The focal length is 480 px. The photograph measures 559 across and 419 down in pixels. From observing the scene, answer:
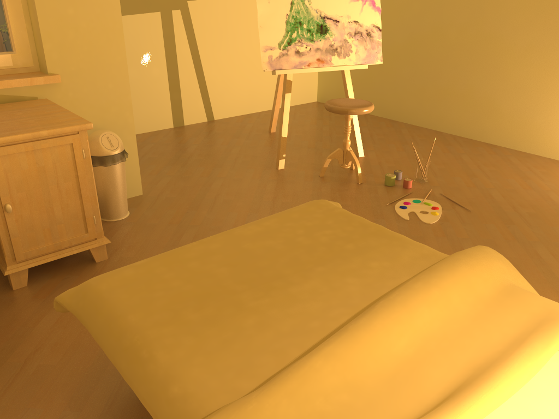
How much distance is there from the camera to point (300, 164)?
3873 mm

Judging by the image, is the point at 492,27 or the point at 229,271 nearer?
the point at 229,271

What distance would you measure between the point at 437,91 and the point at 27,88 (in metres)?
3.61

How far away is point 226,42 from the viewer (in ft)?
16.1

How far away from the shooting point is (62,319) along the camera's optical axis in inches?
80.6

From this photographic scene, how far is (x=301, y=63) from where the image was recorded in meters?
3.59

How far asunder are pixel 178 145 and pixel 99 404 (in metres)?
2.94

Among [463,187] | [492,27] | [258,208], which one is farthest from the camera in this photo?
[492,27]

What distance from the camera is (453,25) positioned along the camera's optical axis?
4.41 meters

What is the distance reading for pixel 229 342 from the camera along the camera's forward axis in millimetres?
1293

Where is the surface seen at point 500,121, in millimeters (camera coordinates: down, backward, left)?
(-780, -4312, -1972)

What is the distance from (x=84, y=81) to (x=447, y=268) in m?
2.29

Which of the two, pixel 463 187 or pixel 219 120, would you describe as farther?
pixel 219 120

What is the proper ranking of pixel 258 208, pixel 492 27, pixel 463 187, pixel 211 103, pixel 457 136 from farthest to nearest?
pixel 211 103 > pixel 457 136 > pixel 492 27 > pixel 463 187 > pixel 258 208

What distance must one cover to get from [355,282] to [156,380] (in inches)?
26.9

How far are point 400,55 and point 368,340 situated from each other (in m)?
4.28

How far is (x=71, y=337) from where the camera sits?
6.39ft

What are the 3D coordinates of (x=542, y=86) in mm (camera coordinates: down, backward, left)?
(-1009, -3968, -2159)

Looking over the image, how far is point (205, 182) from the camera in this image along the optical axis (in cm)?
350

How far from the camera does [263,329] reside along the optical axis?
134 cm

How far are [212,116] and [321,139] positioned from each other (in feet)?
4.23

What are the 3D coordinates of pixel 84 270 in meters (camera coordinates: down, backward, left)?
(0.30, -2.41, 0.97)

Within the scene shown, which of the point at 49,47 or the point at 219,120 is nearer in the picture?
the point at 49,47
